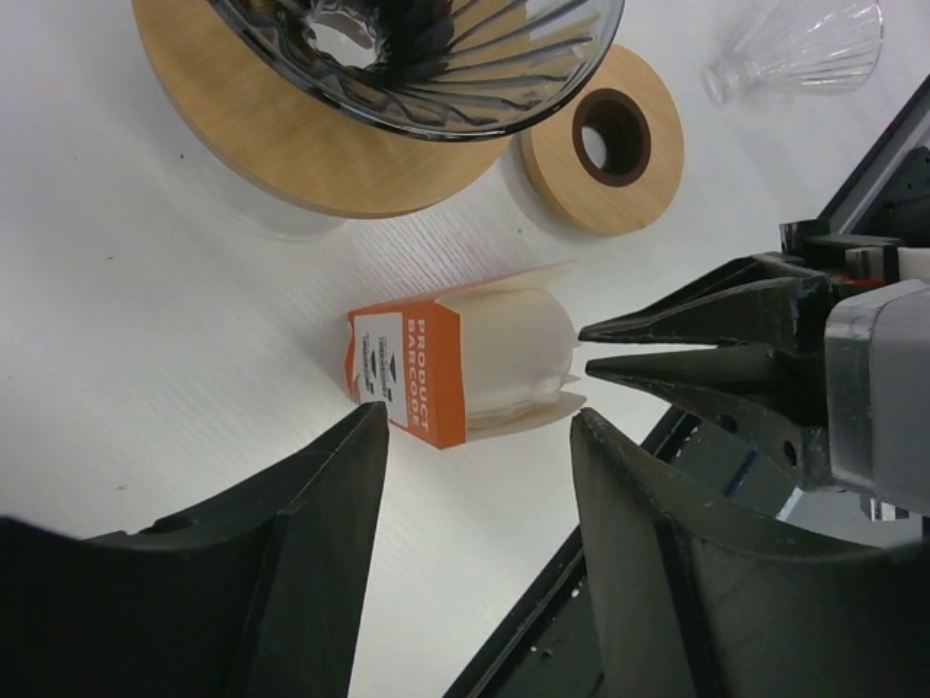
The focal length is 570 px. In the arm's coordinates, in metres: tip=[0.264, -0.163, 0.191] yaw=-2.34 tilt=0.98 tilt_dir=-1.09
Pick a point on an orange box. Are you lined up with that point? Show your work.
Orange box: pixel (414, 371)
Spot straight below the gripper: (397, 406)
Error right in the image ≈ 0.004 m
Error up in the image ≈ 0.013 m
Image right, in the arm's axes = (cos(yaw), sin(yaw)) = (cos(-2.34), sin(-2.34)) = (-0.696, -0.718)
Image up, in the arm's axes = (-sin(yaw), cos(yaw)) = (0.718, -0.696)
Move = error right × image right + error up × image up = 0.004 × (-0.696, -0.718) + 0.013 × (0.718, -0.696) = (0.007, -0.012) m
New position = tip + move = (0.264, -0.163) + (0.007, -0.012) = (0.271, -0.175) m
Length of the move = √(0.007² + (-0.012)²) = 0.014 m
Lined up (within 0.02 m)? 0.014 < 0.02, so yes
